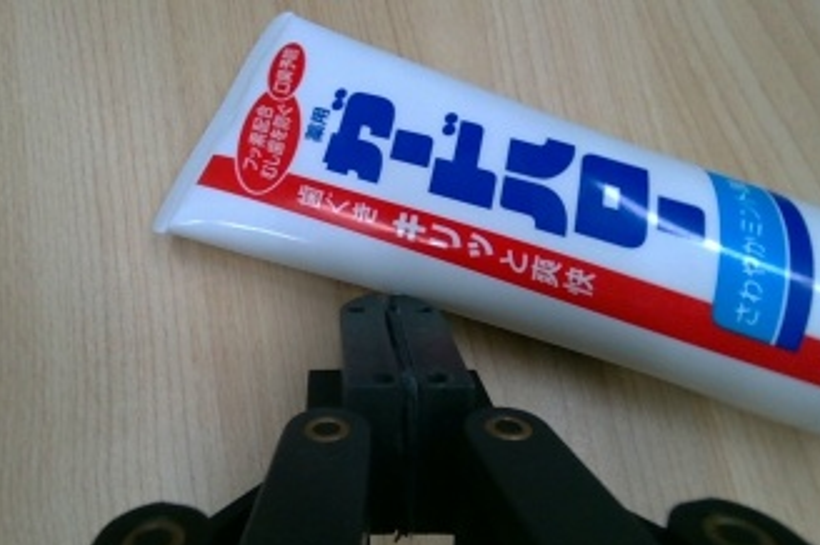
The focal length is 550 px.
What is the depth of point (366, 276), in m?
0.096
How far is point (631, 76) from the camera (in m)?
0.135
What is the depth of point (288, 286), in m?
0.116
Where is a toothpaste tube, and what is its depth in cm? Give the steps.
Pixel: (376, 176)
Edge pixels: (514, 328), (575, 125)
Size in pixels = sqrt((575 - 514)**2 + (328 - 125)**2) = 212 px
Physical size ~ 4.3 cm
Distance from the camera = focal length * physical size / size in pixels = 550 * 4.3 / 212 = 11.2 cm
